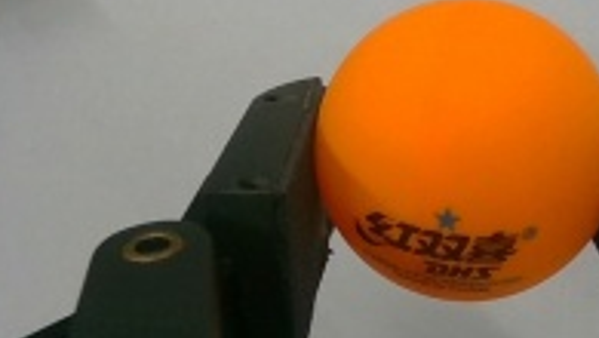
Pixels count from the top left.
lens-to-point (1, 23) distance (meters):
0.306
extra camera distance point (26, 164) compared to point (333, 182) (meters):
0.160
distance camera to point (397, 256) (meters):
0.086
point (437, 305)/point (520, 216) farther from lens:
point (437, 305)
